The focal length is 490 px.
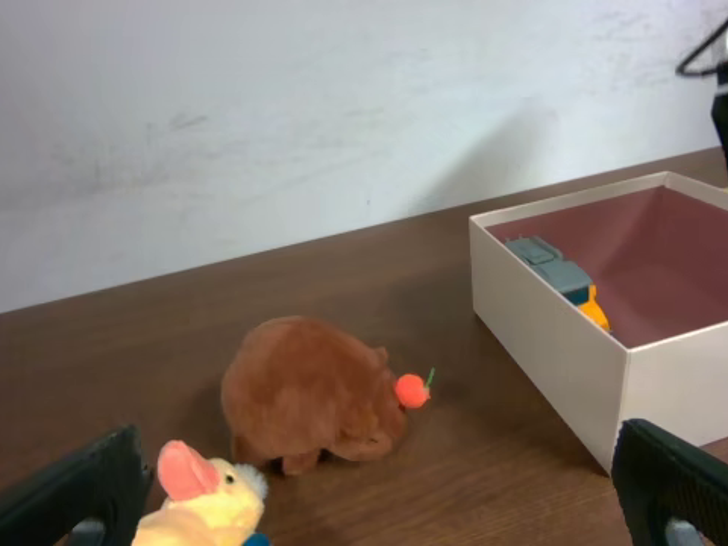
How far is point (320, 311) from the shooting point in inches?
18.86

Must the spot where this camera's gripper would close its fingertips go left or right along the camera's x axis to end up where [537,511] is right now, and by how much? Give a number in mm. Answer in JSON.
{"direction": "right", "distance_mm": 92}

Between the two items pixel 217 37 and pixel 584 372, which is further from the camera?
pixel 217 37

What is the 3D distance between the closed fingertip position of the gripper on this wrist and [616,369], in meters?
0.21

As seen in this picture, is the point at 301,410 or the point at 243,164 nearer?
the point at 301,410

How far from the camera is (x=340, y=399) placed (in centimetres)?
28.4

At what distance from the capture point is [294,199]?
23.82 inches

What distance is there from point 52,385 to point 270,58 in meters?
0.38

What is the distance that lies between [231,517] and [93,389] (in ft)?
0.80

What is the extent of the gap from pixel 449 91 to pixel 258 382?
1.465 feet

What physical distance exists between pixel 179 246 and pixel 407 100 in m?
0.32

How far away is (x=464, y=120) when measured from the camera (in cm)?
61.2

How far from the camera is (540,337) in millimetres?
322

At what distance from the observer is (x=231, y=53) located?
1.712ft

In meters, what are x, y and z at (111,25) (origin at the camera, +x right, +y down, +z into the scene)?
(-0.246, -0.242, 0.488)

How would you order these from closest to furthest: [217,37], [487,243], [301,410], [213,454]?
1. [301,410]
2. [213,454]
3. [487,243]
4. [217,37]

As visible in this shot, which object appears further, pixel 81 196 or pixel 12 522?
pixel 81 196

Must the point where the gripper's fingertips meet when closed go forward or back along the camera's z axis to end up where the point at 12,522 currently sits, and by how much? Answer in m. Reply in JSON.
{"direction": "back", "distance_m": 0.031}

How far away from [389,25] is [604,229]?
0.32 m

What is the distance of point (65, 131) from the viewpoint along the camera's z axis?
0.52 meters

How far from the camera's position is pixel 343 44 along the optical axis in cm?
54.3

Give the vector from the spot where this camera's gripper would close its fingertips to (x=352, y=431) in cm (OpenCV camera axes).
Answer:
(-1.0, 5.8, 19.2)

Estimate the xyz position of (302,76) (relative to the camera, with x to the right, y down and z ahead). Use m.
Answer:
(-0.067, -0.217, 0.548)

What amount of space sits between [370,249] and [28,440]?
367mm

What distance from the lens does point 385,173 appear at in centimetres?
61.7

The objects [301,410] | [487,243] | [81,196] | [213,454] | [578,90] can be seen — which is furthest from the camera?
[578,90]

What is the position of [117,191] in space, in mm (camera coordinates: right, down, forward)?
(-272, -90, 554)
